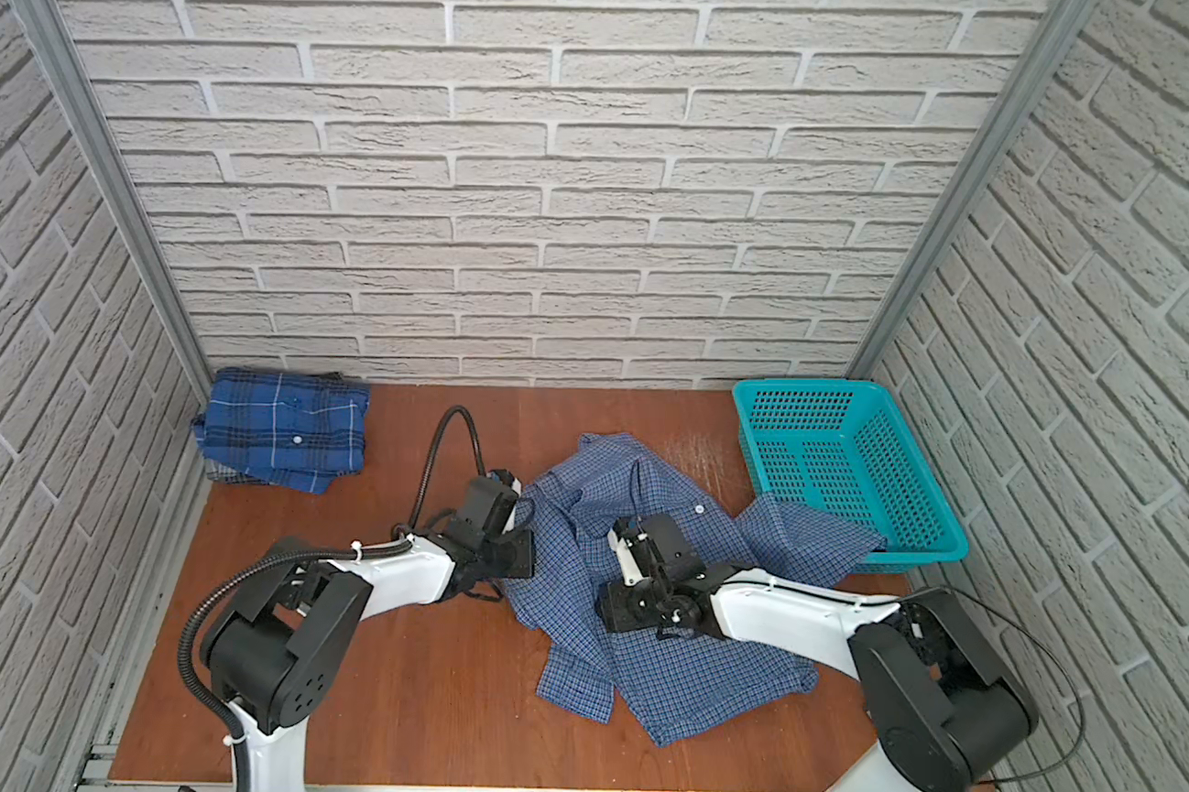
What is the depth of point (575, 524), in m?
0.974
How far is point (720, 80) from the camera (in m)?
0.861
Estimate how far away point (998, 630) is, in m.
0.898
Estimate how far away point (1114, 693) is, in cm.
72.8
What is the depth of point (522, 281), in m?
1.105
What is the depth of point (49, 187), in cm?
82.0
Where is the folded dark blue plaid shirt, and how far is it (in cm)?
(249, 426), 105.3 cm
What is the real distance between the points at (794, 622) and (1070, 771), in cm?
51.8
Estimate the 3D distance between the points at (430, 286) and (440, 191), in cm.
16.6
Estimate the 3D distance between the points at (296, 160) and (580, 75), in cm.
40.7
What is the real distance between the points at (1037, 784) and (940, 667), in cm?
50.8
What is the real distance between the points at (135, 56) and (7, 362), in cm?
41.9
